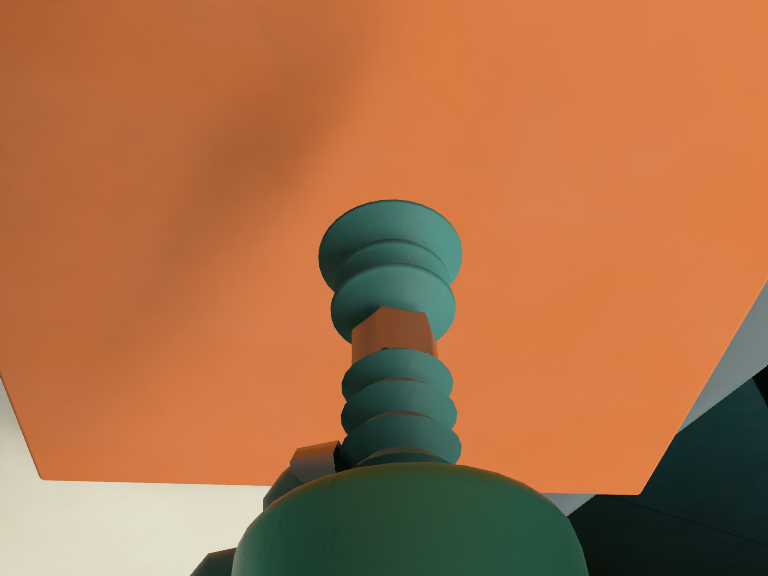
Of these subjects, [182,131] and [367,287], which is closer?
[367,287]

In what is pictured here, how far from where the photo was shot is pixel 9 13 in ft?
0.474

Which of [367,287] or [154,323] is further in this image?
[154,323]

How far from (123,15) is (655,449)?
21.4cm

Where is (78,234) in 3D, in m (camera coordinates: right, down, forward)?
(-0.077, -0.014, 0.182)

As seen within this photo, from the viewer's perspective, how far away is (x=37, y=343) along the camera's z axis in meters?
0.207

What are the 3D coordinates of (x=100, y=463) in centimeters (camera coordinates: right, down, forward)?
(-9.7, 6.0, 24.7)

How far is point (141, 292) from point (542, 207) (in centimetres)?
10.9

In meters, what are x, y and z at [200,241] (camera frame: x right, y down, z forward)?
(-0.047, -0.012, 0.184)

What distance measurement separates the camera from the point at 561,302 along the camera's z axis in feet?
0.665

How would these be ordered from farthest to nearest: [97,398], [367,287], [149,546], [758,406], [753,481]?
1. [753,481]
2. [758,406]
3. [149,546]
4. [97,398]
5. [367,287]

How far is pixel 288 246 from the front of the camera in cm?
18.6

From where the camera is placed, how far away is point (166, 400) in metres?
0.226

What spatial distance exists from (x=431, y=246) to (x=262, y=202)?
7.1cm

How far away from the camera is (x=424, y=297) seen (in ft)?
0.362

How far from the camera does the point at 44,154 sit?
166mm

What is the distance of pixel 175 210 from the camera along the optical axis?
178 mm

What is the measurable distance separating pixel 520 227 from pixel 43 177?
0.117 metres

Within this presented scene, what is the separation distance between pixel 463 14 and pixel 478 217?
5.2 cm

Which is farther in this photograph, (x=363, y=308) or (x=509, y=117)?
(x=509, y=117)

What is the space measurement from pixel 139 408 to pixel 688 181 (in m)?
0.173

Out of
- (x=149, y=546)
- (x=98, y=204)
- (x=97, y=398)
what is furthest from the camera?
(x=149, y=546)

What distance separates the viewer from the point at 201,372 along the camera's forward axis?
0.714ft
